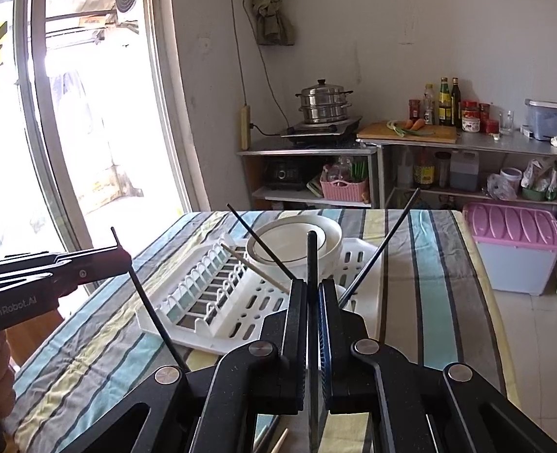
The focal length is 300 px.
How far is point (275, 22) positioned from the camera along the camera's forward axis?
1.485 metres

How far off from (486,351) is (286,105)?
70.43 inches

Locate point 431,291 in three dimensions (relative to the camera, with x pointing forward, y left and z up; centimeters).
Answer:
(41.1, -23.1, -10.2)

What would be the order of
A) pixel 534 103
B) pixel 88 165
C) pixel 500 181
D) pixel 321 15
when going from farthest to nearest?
pixel 88 165 → pixel 321 15 → pixel 500 181 → pixel 534 103

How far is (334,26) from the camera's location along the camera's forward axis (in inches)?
56.11

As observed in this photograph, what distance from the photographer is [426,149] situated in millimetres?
1365

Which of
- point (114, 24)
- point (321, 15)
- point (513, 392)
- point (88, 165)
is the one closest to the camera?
point (513, 392)

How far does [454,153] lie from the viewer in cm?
131.4

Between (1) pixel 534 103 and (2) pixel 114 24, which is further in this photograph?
(2) pixel 114 24

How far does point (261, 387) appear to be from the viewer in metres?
0.072

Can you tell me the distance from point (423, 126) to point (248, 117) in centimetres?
89.3

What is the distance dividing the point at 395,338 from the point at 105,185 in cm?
399.6

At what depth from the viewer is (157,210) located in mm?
2812

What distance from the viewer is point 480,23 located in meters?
1.004

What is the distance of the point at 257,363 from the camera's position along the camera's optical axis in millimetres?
76

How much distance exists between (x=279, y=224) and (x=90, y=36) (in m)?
3.470

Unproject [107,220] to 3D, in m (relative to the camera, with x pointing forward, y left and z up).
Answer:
(3.004, 1.942, 0.051)

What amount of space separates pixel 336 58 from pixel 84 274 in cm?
174.8

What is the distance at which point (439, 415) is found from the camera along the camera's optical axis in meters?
0.059

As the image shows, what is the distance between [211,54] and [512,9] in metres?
1.592

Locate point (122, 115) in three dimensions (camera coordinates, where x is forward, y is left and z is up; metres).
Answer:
(2.698, 1.667, 1.126)

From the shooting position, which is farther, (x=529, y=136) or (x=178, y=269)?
(x=529, y=136)

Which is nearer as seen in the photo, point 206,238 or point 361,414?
point 361,414
